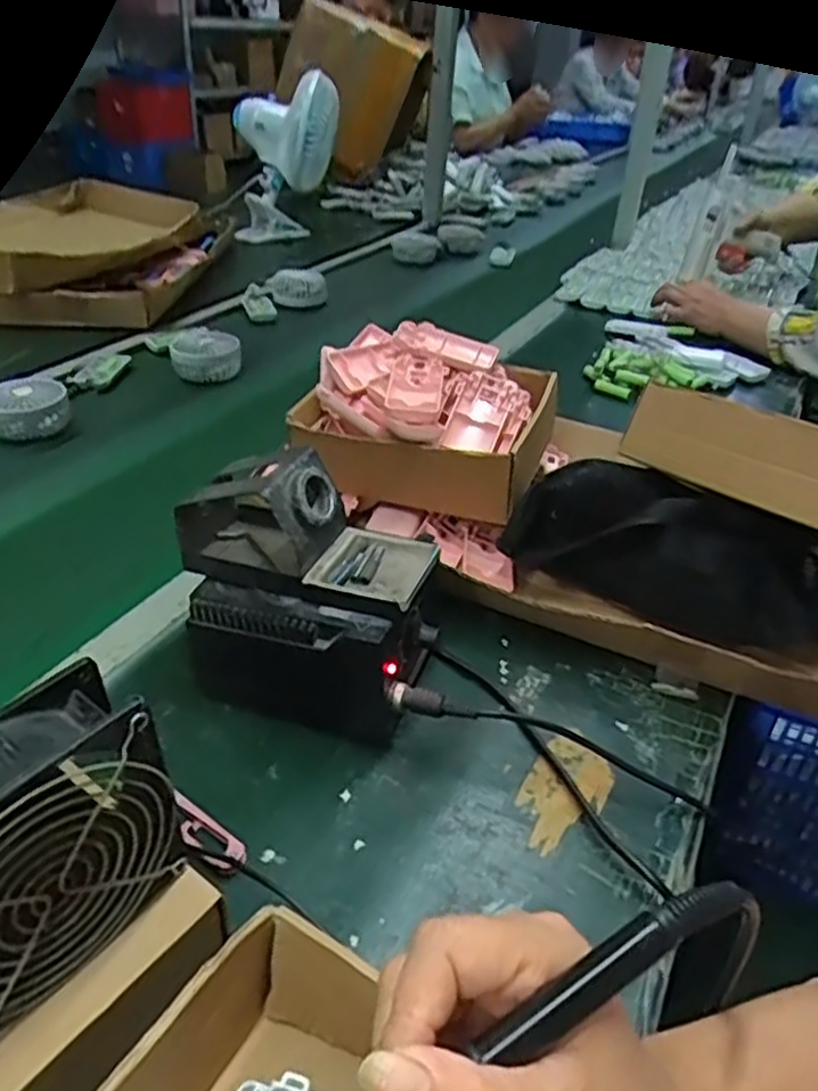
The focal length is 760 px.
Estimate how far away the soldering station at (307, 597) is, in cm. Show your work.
Opposite edges: (305, 447), (305, 723)
Actual span ≈ 19.0 cm
Apparent span = 723 − 447 = 276 px
Distance = focal length × actual span / apparent span = 760 × 19.0 / 276 = 52.3 cm
